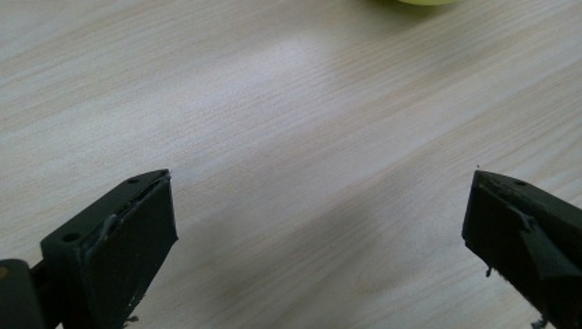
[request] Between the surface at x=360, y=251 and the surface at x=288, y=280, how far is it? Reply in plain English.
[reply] The vector from the surface at x=288, y=280 to the surface at x=360, y=251 has a length of 3.1 cm.
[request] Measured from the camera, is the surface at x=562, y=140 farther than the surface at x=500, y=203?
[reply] Yep.
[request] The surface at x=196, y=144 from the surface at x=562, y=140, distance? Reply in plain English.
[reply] The estimated distance from the surface at x=562, y=140 to the surface at x=196, y=144 is 17.3 cm.
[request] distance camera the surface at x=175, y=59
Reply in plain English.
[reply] From the viewpoint of this photo, the surface at x=175, y=59 is 13.4 cm away.
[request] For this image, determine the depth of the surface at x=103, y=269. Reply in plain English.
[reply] In this image, the depth of the surface at x=103, y=269 is roughly 6.1 cm.
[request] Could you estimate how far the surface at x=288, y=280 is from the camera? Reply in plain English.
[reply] The camera sees the surface at x=288, y=280 at a depth of 11.7 cm.
